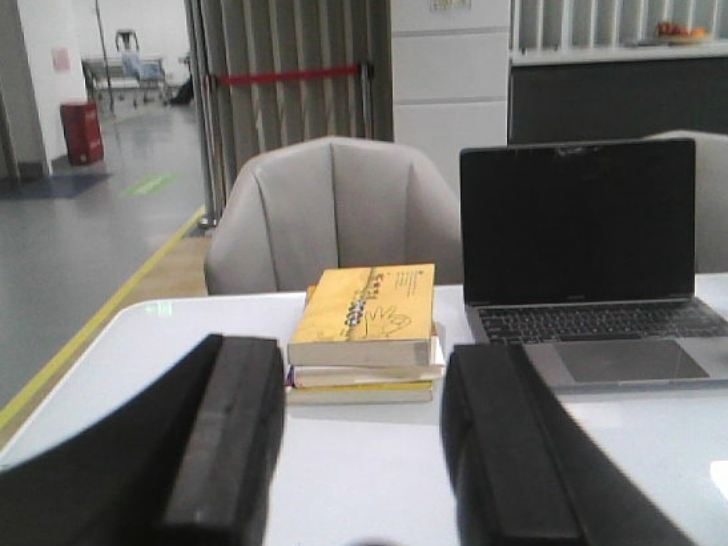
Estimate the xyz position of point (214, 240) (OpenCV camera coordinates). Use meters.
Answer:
(-0.252, -0.055, 1.105)

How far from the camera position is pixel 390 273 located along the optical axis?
819mm

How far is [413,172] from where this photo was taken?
1.184 metres

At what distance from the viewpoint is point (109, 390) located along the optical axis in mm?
718

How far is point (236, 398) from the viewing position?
0.099 meters

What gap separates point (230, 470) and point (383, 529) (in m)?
0.457

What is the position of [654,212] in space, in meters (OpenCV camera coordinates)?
(0.371, -0.078, 0.833)

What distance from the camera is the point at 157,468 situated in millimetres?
81

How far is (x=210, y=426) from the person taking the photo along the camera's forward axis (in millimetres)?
93

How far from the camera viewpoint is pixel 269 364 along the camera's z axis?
0.109 metres

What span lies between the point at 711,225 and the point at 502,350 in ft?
3.739

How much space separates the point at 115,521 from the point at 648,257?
0.871 meters

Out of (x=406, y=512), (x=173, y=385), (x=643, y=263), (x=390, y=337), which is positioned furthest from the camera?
(x=643, y=263)

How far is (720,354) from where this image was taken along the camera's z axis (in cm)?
70.8

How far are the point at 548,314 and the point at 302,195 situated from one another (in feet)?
1.767

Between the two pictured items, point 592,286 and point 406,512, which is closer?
point 406,512

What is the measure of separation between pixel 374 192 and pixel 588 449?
1.114 metres

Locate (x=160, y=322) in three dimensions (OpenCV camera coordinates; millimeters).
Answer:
(-269, 65, 874)

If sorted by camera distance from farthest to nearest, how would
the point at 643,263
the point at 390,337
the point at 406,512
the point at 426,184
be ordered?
the point at 426,184 → the point at 643,263 → the point at 390,337 → the point at 406,512

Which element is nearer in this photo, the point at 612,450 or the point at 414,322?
the point at 612,450

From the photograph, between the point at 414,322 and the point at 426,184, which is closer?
the point at 414,322

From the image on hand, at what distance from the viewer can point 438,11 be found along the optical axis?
3051 mm

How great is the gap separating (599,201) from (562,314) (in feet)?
0.503
